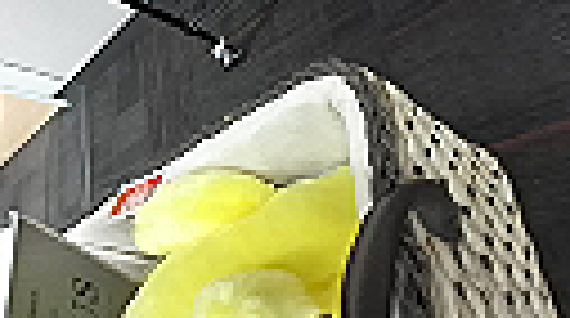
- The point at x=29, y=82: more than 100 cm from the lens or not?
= yes
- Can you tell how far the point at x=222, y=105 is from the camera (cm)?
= 126.9
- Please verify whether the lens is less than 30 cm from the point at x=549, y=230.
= no
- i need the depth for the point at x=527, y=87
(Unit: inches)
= 28.5
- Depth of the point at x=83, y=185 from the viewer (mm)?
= 1817
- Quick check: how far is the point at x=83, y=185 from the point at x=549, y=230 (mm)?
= 1803
